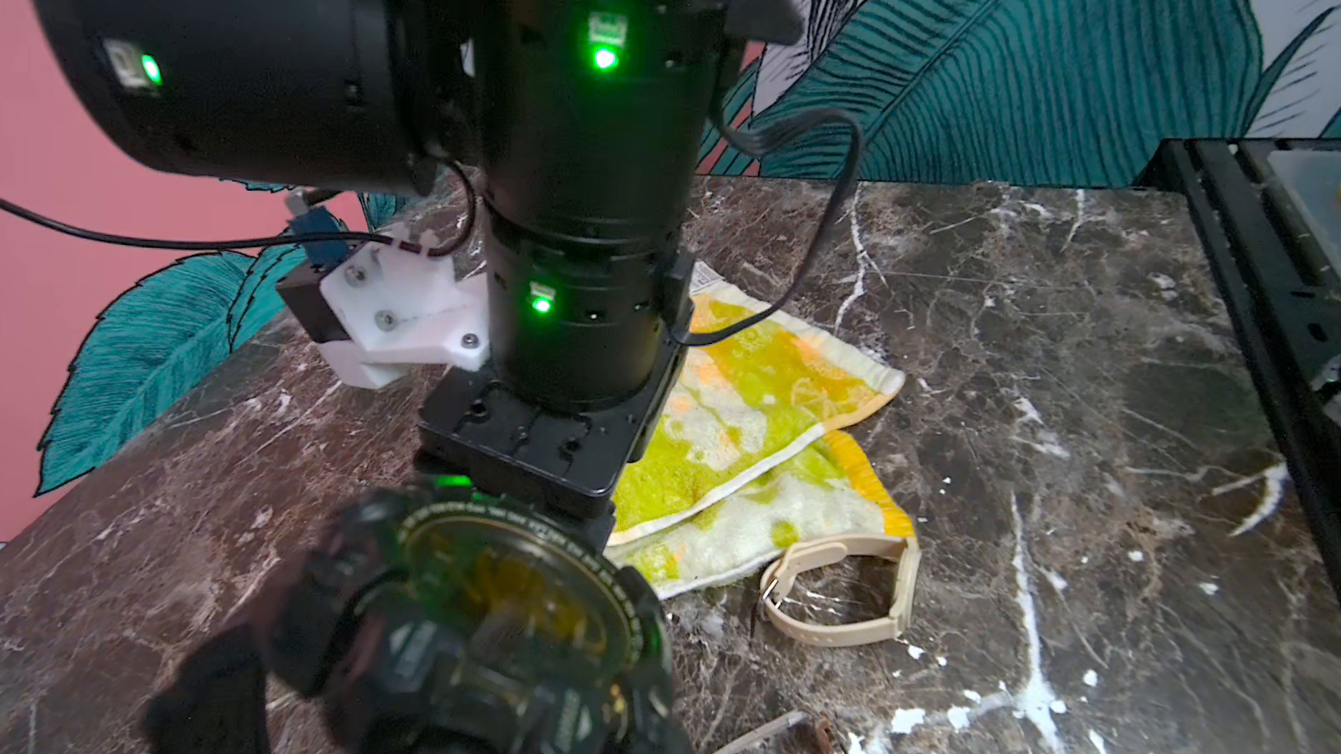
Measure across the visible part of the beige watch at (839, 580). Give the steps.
Real size ≈ 5.0 cm
Opposite edges: (839, 535), (839, 645)
Apparent size = 645 - 535 = 110 px
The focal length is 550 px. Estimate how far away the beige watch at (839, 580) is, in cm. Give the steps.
Distance from the camera = focal length · real size / apparent size = 550 · 5.0 / 110 = 25.0 cm
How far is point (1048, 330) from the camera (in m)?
0.356
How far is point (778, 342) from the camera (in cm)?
36.8
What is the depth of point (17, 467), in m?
0.402
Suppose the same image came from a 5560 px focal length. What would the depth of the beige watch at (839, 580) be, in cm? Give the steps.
Distance from the camera = focal length · real size / apparent size = 5560 · 5.0 / 110 = 252.7 cm
